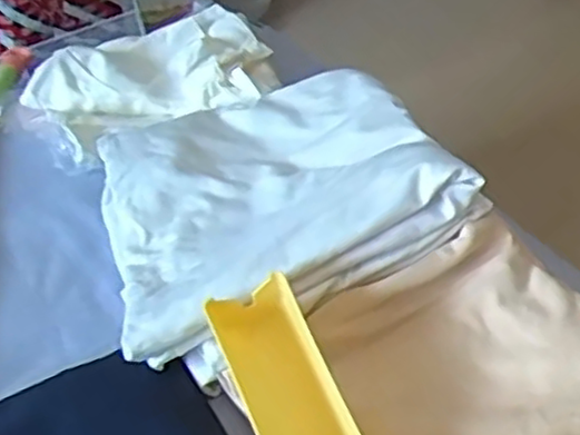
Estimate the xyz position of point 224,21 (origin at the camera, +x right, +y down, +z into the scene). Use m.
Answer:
(-0.069, -0.208, 0.828)

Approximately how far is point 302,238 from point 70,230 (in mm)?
233

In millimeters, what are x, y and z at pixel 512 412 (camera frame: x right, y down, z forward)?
(138, 121, 471)

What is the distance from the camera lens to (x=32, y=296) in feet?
2.021

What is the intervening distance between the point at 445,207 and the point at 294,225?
10.9cm

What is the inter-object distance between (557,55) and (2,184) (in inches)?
62.30

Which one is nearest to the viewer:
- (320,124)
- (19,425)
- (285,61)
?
(19,425)

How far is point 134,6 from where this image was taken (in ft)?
4.855

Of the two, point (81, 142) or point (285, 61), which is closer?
point (81, 142)

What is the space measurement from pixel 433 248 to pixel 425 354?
8.4cm

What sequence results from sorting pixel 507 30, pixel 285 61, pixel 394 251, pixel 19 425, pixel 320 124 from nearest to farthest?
pixel 19 425
pixel 394 251
pixel 320 124
pixel 285 61
pixel 507 30

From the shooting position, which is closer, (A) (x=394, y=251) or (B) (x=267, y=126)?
(A) (x=394, y=251)

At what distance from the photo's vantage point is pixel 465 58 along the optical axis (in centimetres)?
188.3

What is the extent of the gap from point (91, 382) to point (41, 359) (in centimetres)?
6.8

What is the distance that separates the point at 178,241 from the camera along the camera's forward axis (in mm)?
573

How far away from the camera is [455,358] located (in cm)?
50.9

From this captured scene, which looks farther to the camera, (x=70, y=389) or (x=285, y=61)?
(x=285, y=61)

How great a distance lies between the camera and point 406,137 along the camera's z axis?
2.000 feet

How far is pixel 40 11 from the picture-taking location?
133.0 cm

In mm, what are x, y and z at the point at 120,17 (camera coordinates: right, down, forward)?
(-309, -369, 1453)

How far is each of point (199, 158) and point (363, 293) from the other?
0.181 meters

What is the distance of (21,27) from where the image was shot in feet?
4.343

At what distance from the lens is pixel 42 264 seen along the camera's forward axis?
0.639 metres
